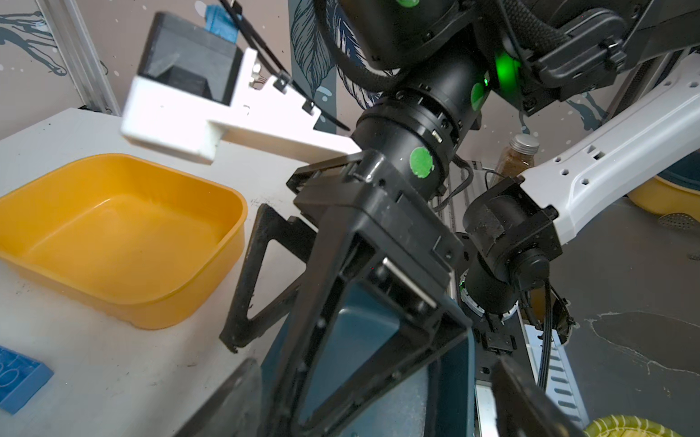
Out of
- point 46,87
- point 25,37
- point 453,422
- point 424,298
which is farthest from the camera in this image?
point 46,87

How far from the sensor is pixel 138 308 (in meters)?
0.293

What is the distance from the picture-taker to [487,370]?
0.318 m

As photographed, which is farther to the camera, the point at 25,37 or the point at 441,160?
the point at 25,37

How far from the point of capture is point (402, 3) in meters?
0.124

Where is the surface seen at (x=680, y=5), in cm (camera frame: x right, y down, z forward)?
(18.8, -11.3, 14.9)

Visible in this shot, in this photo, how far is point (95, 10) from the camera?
56.6 centimetres

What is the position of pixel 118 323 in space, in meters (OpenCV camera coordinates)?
(-0.232, 0.098, 0.339)

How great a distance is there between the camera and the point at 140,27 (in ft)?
1.859

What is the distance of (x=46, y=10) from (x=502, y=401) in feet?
2.756

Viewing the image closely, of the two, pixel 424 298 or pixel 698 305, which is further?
pixel 698 305

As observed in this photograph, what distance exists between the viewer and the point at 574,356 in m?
0.333

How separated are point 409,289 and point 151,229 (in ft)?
1.393

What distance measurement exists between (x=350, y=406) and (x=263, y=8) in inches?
22.00

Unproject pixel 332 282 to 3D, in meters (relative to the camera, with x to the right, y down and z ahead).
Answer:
(-0.005, 0.018, 0.094)

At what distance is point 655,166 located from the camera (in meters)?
0.245

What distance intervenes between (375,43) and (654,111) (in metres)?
0.278

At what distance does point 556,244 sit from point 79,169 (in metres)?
0.558

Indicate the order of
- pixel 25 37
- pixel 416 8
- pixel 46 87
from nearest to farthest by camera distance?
1. pixel 416 8
2. pixel 25 37
3. pixel 46 87

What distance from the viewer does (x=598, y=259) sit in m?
0.435

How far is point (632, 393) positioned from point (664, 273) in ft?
0.752

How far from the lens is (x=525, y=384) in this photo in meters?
0.077

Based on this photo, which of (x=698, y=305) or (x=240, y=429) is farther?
(x=698, y=305)
